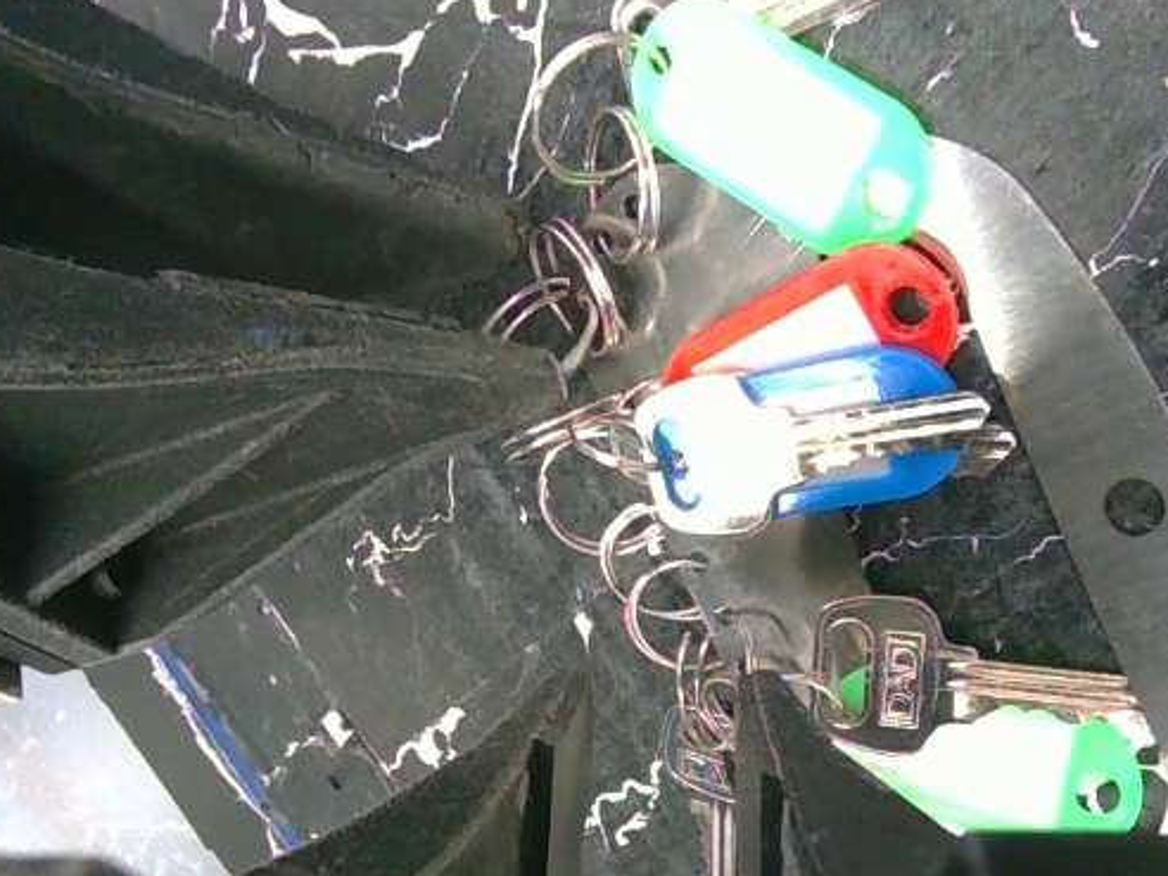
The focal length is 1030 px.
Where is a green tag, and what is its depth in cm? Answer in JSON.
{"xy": [763, 117], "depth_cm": 14.3}
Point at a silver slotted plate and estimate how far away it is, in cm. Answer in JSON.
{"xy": [1090, 414], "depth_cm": 13.9}
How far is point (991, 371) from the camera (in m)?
0.144
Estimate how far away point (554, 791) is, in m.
0.110
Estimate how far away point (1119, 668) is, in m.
0.150
